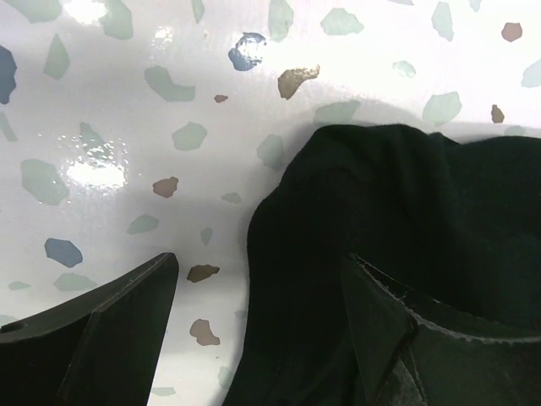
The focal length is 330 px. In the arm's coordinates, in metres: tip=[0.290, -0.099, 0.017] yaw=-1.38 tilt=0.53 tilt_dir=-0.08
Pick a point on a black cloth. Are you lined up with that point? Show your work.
Black cloth: at (416, 183)
Where the gripper would land: (256, 254)
Error right in the picture ≈ 0.075 m
Error up in the picture ≈ 0.031 m
Picture right, in the arm's axes = (cos(yaw), sin(yaw)) = (cos(-1.38), sin(-1.38)) = (0.190, -0.982)
Picture up, in the arm's axes = (-sin(yaw), cos(yaw)) = (0.982, 0.190)
Move = error right × picture right + error up × picture up = 0.075 × (0.190, -0.982) + 0.031 × (0.982, 0.190) = (0.045, -0.068) m
Target = tip + move = (0.290, -0.099) + (0.045, -0.068) = (0.335, -0.167) m
Distance to move = √(0.045² + (-0.068)²) = 0.082 m
Lined up (within 0.02 m)? 0.082 ≥ 0.02, so no
